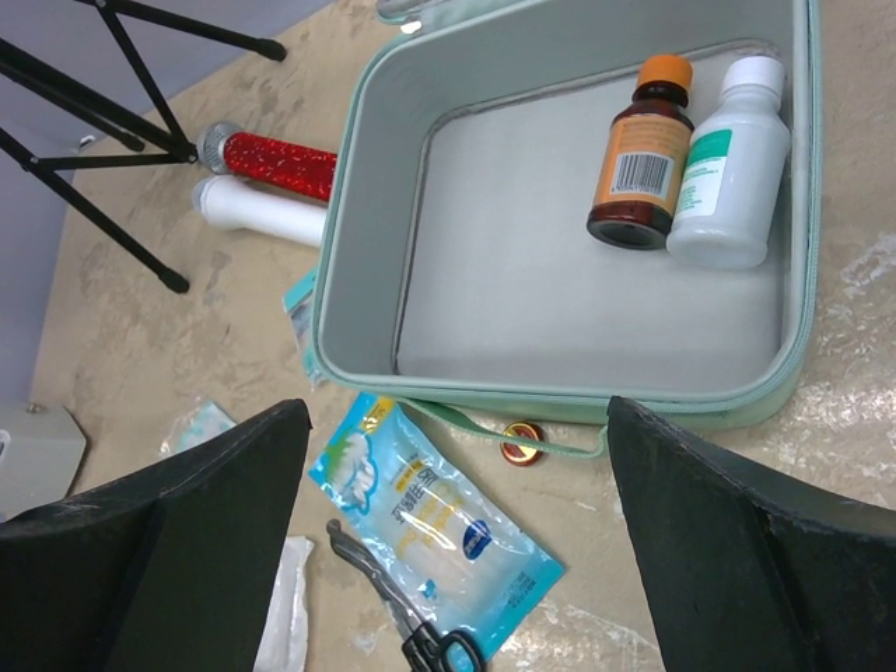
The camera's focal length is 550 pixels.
1. How far is it, along the gripper's heading, from the fingertips to the brown bottle located at column 646, row 157?
1: 6.7 inches
2: 13.0 inches
1
2. What's the approach distance from the fingertips to the white bottle located at column 742, row 146?
1: 3.1 inches
2: 1.6 inches
3: 5.9 inches
4: 0.8 inches
3
3. For alignment with the blue packet located at column 471, row 573, what lateral step should the arm take?
right 0.3 inches
4. Do I correct left or right to get aligned with the white bottle located at column 742, row 146?
1: right
2: left
1
5. Align with the brown bottle located at column 646, row 157: left or right?
1: right
2: left
1
6. How far does the arm still need to advance before the fingertips are even with the blue packet located at column 471, row 573?
0.8 inches
